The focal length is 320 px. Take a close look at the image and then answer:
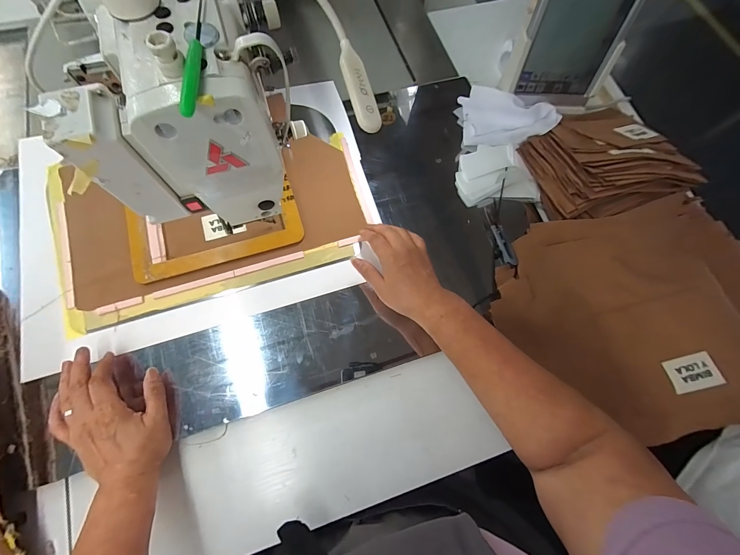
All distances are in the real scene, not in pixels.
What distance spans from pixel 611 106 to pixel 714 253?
307mm

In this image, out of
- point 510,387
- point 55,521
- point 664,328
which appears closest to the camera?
point 510,387

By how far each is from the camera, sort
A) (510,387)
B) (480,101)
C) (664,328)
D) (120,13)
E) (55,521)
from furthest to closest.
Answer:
(480,101) → (664,328) → (55,521) → (510,387) → (120,13)

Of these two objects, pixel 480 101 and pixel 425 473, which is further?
pixel 480 101

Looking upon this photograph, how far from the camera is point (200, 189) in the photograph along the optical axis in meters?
0.31

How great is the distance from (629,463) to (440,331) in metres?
0.19

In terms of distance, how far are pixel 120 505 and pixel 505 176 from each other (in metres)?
0.63

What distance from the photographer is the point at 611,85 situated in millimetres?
593

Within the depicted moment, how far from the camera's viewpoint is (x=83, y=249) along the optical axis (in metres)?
0.45

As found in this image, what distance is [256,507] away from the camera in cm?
38.8

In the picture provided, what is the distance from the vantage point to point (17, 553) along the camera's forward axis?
33.6cm

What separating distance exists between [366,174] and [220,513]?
19.98 inches

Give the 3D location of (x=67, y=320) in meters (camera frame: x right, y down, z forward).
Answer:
(-0.402, 0.058, 0.420)

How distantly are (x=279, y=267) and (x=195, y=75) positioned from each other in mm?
271

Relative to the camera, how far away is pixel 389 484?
0.41 metres

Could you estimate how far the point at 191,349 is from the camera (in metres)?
0.42

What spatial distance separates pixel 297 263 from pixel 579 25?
527 millimetres

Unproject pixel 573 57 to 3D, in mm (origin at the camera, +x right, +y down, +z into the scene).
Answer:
(311, -337, 482)

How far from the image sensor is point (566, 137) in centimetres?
49.2

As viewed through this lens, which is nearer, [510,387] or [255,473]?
[510,387]

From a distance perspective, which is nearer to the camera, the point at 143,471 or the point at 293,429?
the point at 143,471

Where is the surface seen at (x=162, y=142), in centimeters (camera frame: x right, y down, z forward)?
(-16.0, -10.3, 24.2)

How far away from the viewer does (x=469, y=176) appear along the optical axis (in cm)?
51.4
